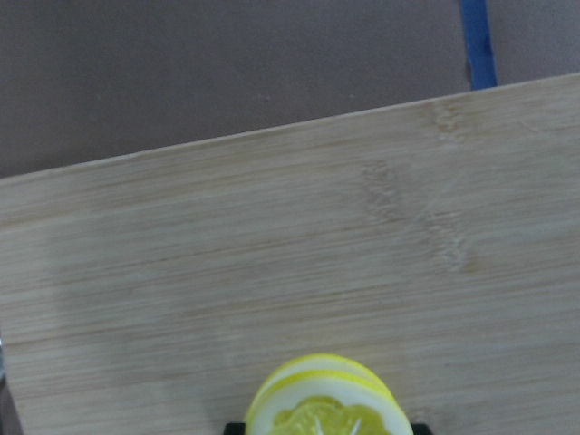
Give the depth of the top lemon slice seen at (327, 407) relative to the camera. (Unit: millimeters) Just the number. 134
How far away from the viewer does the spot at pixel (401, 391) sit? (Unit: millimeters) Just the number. 166
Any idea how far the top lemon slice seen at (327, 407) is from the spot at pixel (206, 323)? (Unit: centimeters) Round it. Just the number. 6
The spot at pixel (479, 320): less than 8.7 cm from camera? nope
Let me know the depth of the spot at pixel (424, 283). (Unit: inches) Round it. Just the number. 7
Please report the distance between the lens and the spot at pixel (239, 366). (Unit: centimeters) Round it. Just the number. 17
